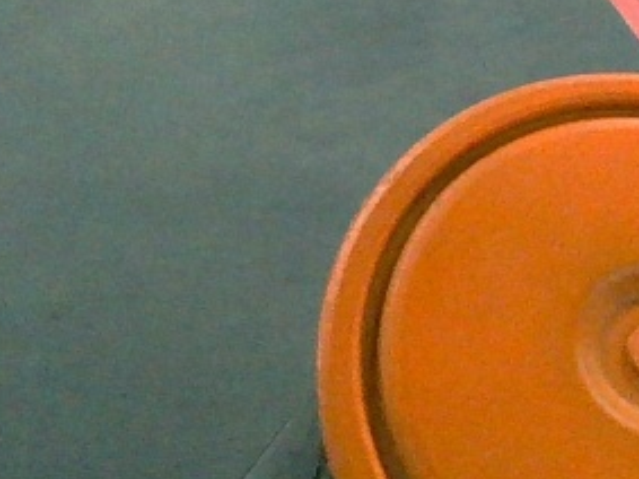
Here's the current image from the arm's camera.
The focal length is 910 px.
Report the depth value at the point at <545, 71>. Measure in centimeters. Roughly 70.2 centimeters.
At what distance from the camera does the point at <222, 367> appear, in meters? Approximately 0.435 meters.
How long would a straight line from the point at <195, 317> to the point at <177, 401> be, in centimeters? About 5.7 centimeters apart.
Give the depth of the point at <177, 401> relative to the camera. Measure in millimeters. 419 millimeters or so.
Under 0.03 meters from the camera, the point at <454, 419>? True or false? False
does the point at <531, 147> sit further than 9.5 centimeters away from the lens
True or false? False
